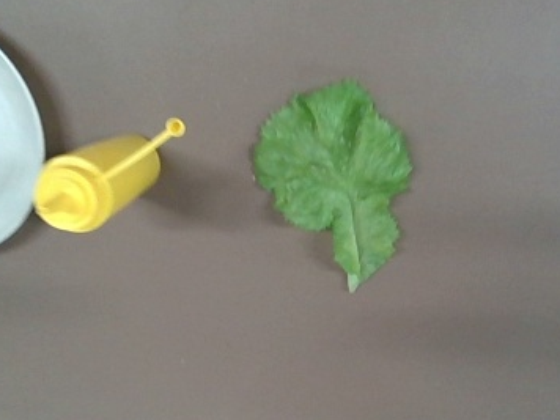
Question: Seen from the camera, does reaching the lettuce leaf from its right put the hand between the yellow squeeze bottle located at (x=85, y=183) and the lettuce leaf?
Answer: No.

Question: On a slide of this picture viewed from its reverse side, which way from the lettuce leaf is the yellow squeeze bottle located at (x=85, y=183), right or left?
Answer: Right.

